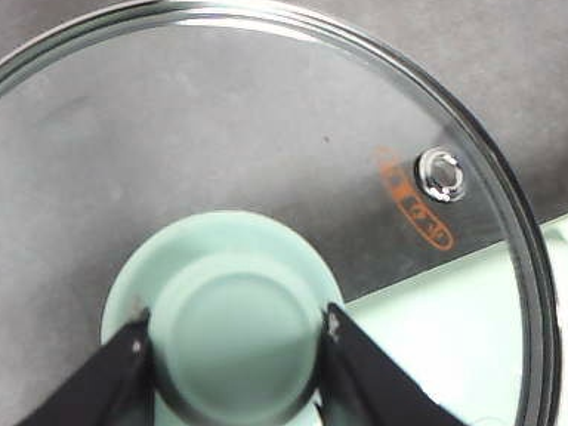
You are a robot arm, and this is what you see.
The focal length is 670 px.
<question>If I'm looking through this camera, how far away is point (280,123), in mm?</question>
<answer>370 mm</answer>
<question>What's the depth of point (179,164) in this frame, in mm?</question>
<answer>363 mm</answer>
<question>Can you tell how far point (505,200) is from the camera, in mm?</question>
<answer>161 mm</answer>
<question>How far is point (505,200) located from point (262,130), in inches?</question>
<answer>8.7 in</answer>
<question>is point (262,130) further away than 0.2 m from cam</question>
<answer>yes</answer>
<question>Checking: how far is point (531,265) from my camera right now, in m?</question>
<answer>0.160 m</answer>
